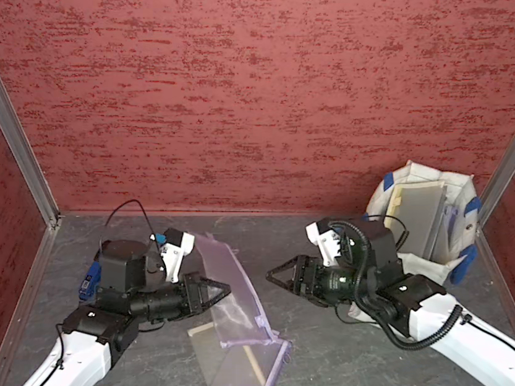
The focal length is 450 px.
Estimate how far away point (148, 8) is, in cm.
84.4
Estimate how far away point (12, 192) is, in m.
1.083
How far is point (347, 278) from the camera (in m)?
0.718
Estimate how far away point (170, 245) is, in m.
0.720
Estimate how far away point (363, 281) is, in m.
0.656
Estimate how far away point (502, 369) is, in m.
0.491
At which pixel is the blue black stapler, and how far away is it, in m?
(91, 282), 1.046 m
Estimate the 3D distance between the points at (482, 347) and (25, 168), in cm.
106.2
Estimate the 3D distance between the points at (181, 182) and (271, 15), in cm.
47.4
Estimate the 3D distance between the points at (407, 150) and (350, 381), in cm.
57.8
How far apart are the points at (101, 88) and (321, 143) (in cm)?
51.6
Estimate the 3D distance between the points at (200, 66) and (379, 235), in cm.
55.2
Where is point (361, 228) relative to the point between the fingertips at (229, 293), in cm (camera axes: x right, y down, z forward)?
19.0, -10.2, -14.3
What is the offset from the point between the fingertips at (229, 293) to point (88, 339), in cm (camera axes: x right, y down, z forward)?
-16.8, 4.1, -20.7
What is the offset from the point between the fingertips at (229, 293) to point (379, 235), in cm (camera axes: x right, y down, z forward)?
21.9, -9.3, -13.3
